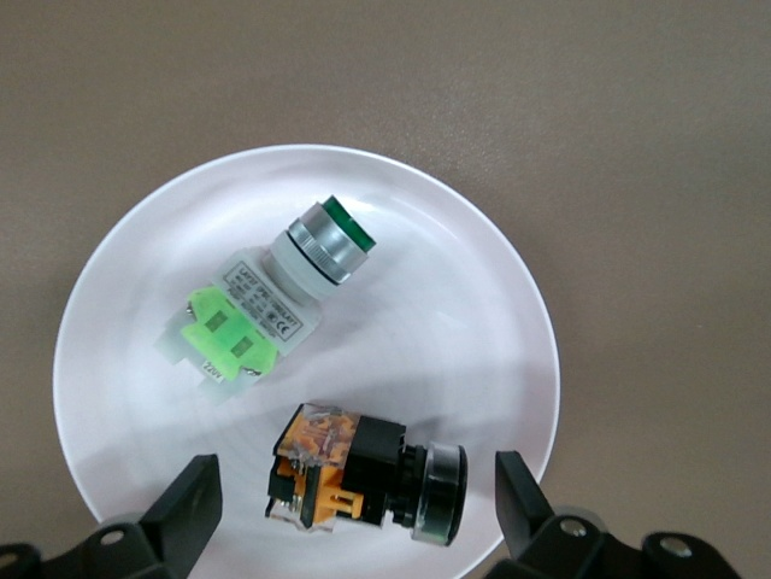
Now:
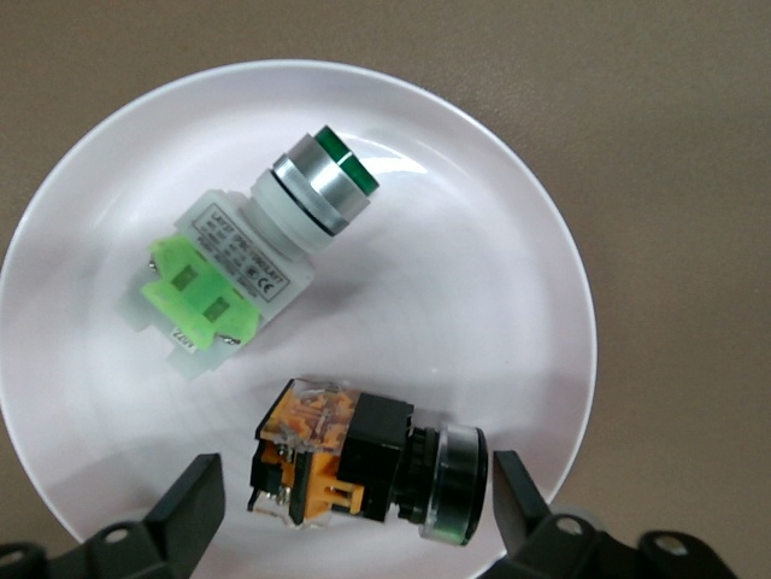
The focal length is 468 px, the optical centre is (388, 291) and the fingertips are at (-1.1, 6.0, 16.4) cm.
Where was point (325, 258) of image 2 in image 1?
[332, 302]
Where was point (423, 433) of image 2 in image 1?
[413, 450]
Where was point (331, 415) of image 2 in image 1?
[336, 435]
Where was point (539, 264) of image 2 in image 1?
[509, 304]
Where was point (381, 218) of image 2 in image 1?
[378, 268]
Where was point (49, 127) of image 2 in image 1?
[103, 192]
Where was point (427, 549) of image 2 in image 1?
[417, 550]
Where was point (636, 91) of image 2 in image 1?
[591, 160]
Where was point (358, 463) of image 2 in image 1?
[359, 476]
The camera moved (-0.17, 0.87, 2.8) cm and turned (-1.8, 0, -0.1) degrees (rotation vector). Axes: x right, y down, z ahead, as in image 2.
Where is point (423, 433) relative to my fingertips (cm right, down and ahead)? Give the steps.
Match in image 1: (413, 450)
Lens distortion: small, but the shift is too small to rely on once the turn is undone
Depth ≈ 14.7 cm
Right of the camera = (x − centre x) × depth ÷ focal length = (423 − 388) × 14.7 ÷ 468 = 1.1 cm
Down from the camera = (y − centre y) × depth ÷ focal length = (433 − 291) × 14.7 ÷ 468 = 4.5 cm
From the fingertips = (right, down, depth) − fingertips = (1.1, 4.5, 14.7) − (-1.1, 6.0, 16.4) = (2.2, -1.5, -1.7) cm
If I closed now, would that point be between the fingertips? maybe
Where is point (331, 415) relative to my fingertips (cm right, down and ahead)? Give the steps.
Match in image 1: (336, 435)
Lens distortion: small
Without the rotation = (336, 435) rotated by (1.8, 0, 0.1) degrees = (336, 419)
Disparity in x = 336 − 331 = 5 px, too small to triangulate
Depth ≈ 14.5 cm
Right of the camera = (x − centre x) × depth ÷ focal length = (331 − 388) × 14.5 ÷ 468 = -1.8 cm
Down from the camera = (y − centre y) × depth ÷ focal length = (415 − 291) × 14.5 ÷ 468 = 3.8 cm
From the fingertips = (right, down, depth) − fingertips = (-1.8, 3.8, 14.5) − (-1.1, 6.0, 16.4) = (-0.7, -2.2, -1.9) cm
If I closed now, would that point be between the fingertips? no
